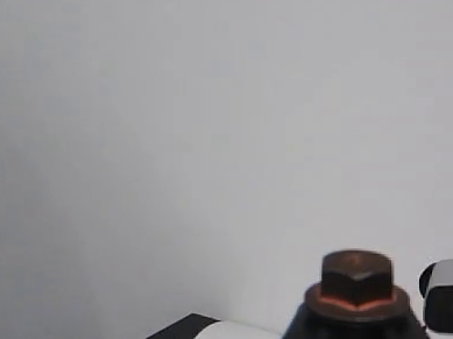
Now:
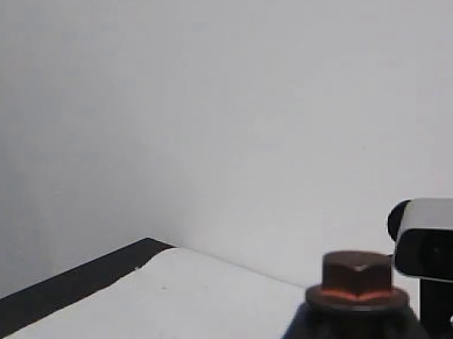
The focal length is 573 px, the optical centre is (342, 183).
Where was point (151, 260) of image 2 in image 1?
[198, 336]
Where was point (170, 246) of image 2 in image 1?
[215, 320]
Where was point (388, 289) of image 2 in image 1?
on the gripper
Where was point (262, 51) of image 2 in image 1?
[290, 127]
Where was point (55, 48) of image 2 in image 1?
[100, 141]
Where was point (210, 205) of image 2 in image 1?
[250, 277]
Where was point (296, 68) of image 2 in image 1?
[323, 140]
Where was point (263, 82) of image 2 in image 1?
[293, 155]
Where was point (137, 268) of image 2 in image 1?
out of view
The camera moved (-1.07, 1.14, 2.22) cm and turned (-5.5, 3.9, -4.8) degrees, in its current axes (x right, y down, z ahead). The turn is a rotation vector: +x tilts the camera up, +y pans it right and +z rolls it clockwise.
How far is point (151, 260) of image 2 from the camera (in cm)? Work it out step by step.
In image 1: (198, 336)
Lens distortion: small
Without the rotation = (198, 336) rotated by (5.5, -3.9, 4.8) degrees = (149, 267)
Shift in y = 267 - 260 = 7 px, too small to triangulate
Depth ≈ 82.2 cm
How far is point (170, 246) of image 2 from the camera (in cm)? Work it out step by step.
In image 1: (215, 320)
Lens distortion: small
Without the rotation = (215, 320) rotated by (5.5, -3.9, 4.8) degrees = (167, 252)
Shift in y = 252 - 246 = 6 px, too small to triangulate
Depth ≈ 88.2 cm
